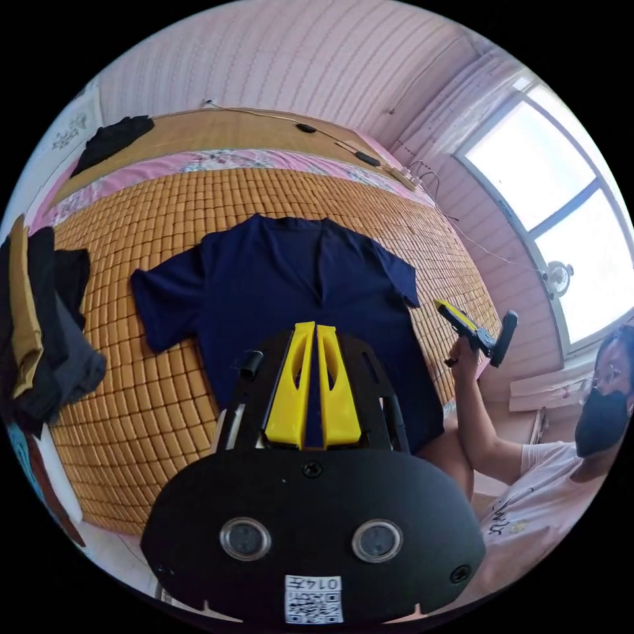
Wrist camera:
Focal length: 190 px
What's the depth of the dark blue short sleeve shirt @ 296,290 in this frame? Approx. 40.4 cm
For this image, determine the depth of the spot at 465,257. Approx. 95.9 cm
From the camera, how far is the spot at 277,273? Approx. 39.8 cm
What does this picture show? A fisheye view from a gripper with yellow jaws shows a dark blue short-sleeved top spread on a tiled brown mat, with a pile of dark clothes on the left and a person in a black face mask holding another yellow-tipped gripper by a window on the right.
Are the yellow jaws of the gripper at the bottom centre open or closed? Nearly closed, with a narrow gap
